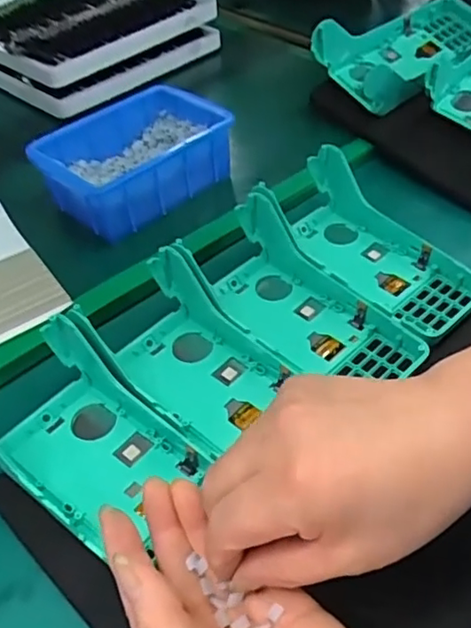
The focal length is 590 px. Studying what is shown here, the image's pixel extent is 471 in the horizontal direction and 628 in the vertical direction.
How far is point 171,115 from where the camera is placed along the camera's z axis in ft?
1.806

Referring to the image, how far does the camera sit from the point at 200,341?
1.329 ft

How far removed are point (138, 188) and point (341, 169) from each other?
15.7 centimetres

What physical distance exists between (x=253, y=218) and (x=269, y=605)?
274mm

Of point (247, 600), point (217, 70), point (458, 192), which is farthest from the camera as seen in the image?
point (217, 70)

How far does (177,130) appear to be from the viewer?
539mm

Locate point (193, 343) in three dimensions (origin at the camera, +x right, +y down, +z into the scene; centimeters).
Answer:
(-2.8, 2.1, 40.5)

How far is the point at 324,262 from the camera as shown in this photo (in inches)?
16.68

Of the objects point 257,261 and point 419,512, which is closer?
point 419,512

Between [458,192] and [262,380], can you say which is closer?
[262,380]

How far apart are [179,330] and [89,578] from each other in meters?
0.172

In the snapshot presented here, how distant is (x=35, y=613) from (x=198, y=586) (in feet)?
0.370

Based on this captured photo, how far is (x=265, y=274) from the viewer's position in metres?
0.447

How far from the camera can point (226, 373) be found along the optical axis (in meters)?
0.381

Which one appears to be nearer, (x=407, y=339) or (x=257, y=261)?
(x=407, y=339)

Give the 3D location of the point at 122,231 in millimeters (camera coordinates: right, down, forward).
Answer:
(-88, -64, 481)

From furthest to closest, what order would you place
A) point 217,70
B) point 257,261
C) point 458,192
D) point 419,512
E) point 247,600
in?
point 217,70 > point 458,192 > point 257,261 > point 247,600 > point 419,512

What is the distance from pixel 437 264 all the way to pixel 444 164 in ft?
0.449

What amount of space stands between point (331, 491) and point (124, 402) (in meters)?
0.200

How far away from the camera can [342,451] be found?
8.05 inches

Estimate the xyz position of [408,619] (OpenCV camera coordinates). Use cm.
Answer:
(9.5, 16.8, 30.9)

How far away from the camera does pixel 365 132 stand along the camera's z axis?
56.3 centimetres

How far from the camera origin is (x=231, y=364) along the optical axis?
0.386 metres
